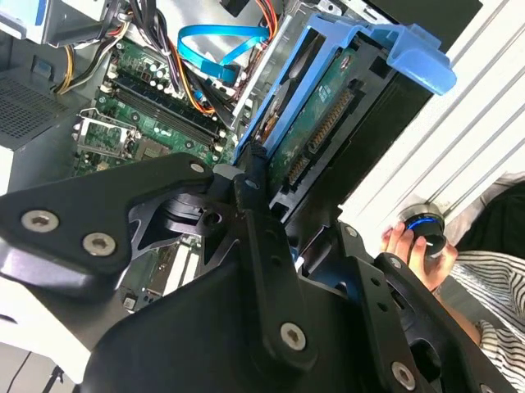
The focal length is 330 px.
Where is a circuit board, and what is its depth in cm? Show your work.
Location: (325, 106)
Edge pixels: (271, 189), (352, 65)
Span in the image = sqrt((352 - 271)^2 + (189 - 65)^2) = 148 px
True span ≈ 5.4 cm
Depth = focal length * true span / span in the image = 330 * 5.4 / 148 = 12.0 cm
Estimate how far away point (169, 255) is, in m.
0.493
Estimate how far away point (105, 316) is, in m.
0.064
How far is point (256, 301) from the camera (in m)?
0.068
